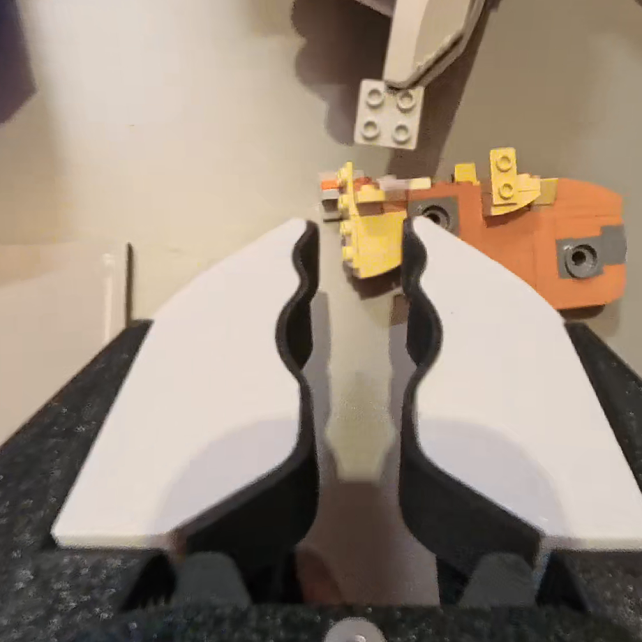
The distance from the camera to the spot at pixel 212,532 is 0.068 metres.
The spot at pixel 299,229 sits 0.119 metres from the camera.
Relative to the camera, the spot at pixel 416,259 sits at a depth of 0.112 metres.
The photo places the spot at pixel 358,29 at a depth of 0.206 metres.
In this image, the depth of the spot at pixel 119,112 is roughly 0.196 metres.
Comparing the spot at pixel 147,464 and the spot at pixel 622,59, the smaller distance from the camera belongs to the spot at pixel 147,464.
